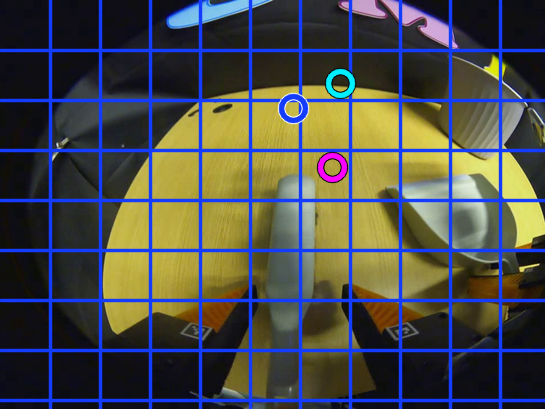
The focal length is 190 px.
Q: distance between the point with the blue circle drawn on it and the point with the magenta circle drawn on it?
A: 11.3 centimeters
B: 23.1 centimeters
B

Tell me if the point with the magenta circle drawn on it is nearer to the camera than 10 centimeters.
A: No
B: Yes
A

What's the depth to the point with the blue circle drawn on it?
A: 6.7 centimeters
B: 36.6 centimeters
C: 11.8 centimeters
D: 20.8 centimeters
B

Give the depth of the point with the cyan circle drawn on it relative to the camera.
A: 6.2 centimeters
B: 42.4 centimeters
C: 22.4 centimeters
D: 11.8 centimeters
B

